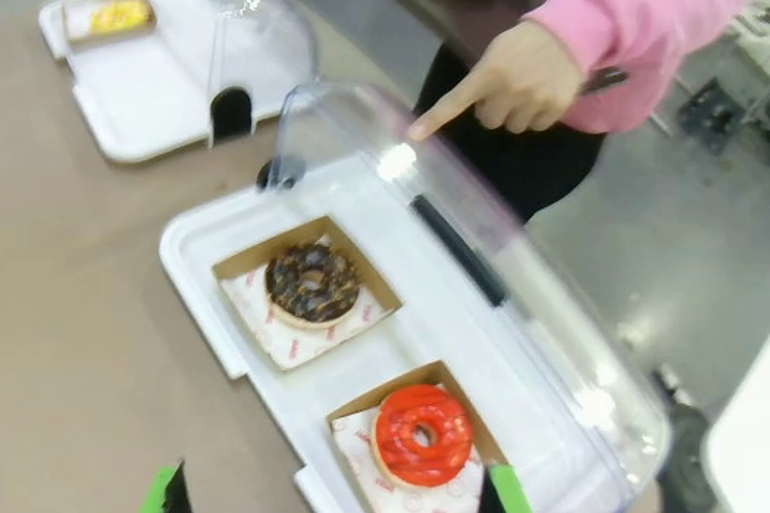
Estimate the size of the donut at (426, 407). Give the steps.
Physical size ≈ 9.0 cm
Opposite edges: (421, 385), (421, 485)
Size in pixels = 485 - 385 = 100 px
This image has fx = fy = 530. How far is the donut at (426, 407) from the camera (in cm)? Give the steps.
Depth = focal length * physical size / size in pixels = 530 * 9.0 / 100 = 47.7 cm
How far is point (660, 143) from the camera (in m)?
2.468
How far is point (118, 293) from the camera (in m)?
0.504
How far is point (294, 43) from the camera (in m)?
0.570
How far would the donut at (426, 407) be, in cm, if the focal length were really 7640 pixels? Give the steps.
Depth = focal length * physical size / size in pixels = 7640 * 9.0 / 100 = 687.6 cm
